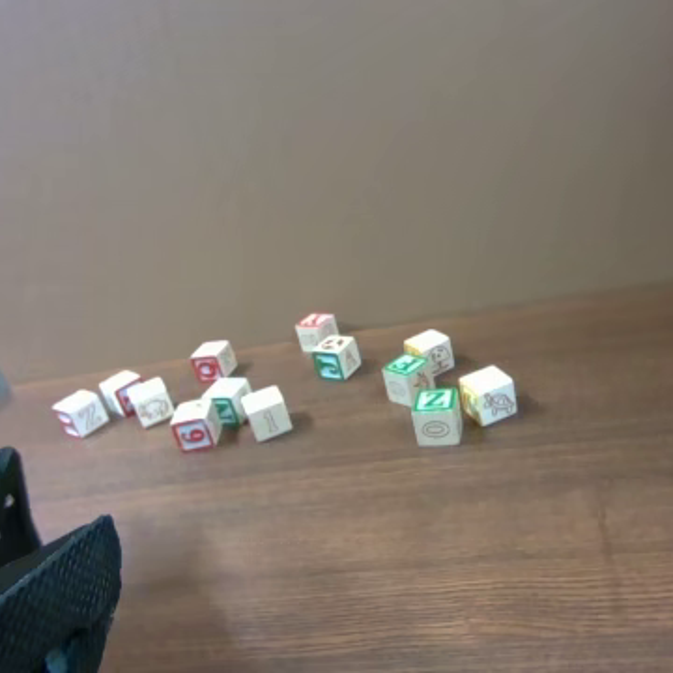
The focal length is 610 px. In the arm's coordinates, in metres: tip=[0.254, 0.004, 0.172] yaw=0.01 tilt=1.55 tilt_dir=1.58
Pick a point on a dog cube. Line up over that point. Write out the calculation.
Dog cube: at (486, 386)
Going straight down, the gripper lands: below the picture
Gap right in the picture ≈ 0.023 m
Gap up in the picture ≈ 0.310 m
Picture right, in the arm's axes = (cos(yaw), sin(yaw)) = (cos(0.01), sin(0.01)) = (1.000, 0.010)
Picture up, in the arm's axes = (-sin(yaw), cos(yaw)) = (-0.010, 1.000)
Move = gap right · picture right + gap up · picture up = 0.023 · (1.000, 0.010) + 0.310 · (-0.010, 1.000) = (0.020, 0.310) m
Goal = tip + move = (0.254, 0.004) + (0.020, 0.310) = (0.274, 0.314) m
Distance to move = √(0.020² + 0.310²) = 0.311 m
Lined up before the move (within 0.02 m)? 0.311 ≥ 0.02, so no
